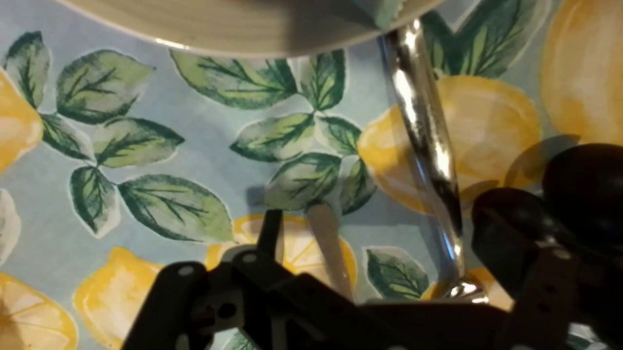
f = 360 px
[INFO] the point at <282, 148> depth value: 15.6 centimeters
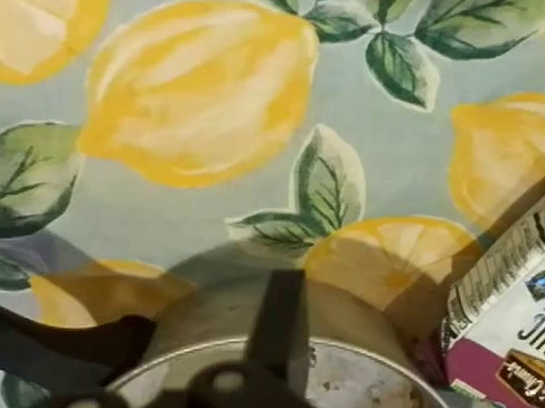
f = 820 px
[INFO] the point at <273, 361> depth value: 12.6 centimeters
